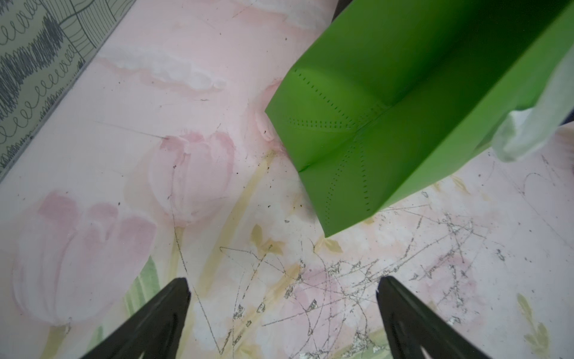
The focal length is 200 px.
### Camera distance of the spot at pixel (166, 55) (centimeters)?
Approx. 25.5 centimeters.

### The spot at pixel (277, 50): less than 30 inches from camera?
Yes.

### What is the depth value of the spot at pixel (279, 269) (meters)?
Approx. 0.197 meters.

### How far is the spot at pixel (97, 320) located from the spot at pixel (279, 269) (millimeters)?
Approx. 151 millimeters.

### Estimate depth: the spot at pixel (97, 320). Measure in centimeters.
Approx. 15.9 centimeters.

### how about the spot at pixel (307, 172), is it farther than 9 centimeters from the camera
Yes.

